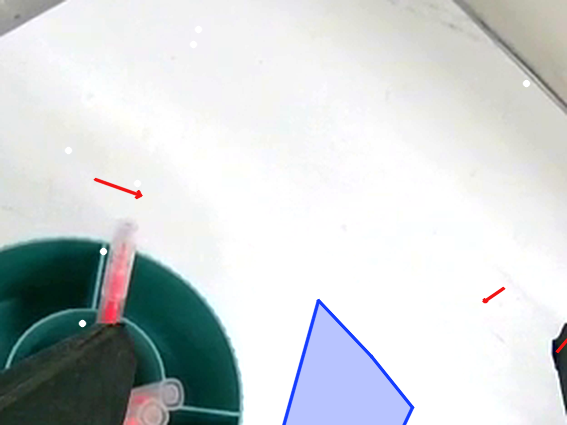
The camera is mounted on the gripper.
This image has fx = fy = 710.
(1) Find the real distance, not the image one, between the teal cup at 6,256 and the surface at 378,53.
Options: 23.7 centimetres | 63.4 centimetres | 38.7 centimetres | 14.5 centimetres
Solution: 38.7 centimetres
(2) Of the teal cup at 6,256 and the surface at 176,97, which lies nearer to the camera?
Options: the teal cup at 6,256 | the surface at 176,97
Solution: the teal cup at 6,256
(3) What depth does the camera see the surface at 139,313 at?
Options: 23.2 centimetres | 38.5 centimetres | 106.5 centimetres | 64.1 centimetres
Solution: 38.5 centimetres
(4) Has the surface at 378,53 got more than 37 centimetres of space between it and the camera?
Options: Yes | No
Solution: Yes
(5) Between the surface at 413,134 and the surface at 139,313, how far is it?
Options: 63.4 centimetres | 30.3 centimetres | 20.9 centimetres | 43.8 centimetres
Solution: 30.3 centimetres
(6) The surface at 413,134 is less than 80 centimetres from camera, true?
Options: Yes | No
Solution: Yes
